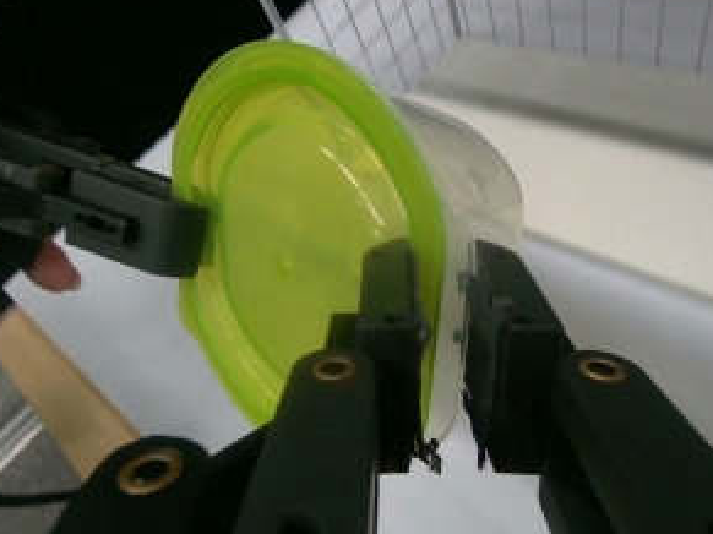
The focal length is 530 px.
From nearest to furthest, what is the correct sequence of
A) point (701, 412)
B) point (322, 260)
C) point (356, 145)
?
point (356, 145) < point (322, 260) < point (701, 412)

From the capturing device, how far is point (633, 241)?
0.923 feet

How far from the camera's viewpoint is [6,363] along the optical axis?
44.5 cm

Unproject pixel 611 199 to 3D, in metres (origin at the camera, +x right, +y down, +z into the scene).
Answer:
(0.148, -0.039, 0.301)

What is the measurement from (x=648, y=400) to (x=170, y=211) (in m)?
0.135

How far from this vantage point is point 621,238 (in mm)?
285

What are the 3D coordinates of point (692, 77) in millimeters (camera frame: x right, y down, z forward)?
(216, -122, 328)

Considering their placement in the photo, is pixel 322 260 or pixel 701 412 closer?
pixel 322 260

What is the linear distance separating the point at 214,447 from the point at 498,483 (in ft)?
0.545

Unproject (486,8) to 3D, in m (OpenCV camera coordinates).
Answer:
(0.113, -0.225, 0.453)

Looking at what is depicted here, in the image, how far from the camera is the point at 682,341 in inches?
10.11

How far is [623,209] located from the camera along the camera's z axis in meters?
0.295

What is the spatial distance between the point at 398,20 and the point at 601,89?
8.88 inches

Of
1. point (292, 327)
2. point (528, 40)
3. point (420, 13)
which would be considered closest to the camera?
point (292, 327)

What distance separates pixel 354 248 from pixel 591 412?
0.259ft

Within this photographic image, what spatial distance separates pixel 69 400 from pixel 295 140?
341 mm

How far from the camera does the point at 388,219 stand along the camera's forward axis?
0.398 feet

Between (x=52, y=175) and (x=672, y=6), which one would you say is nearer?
(x=52, y=175)

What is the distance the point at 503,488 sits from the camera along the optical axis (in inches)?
9.84

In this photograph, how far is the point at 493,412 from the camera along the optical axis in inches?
3.14

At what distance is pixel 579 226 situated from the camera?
0.299 meters

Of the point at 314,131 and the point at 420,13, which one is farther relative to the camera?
the point at 420,13

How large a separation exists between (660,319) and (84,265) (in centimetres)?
43.4
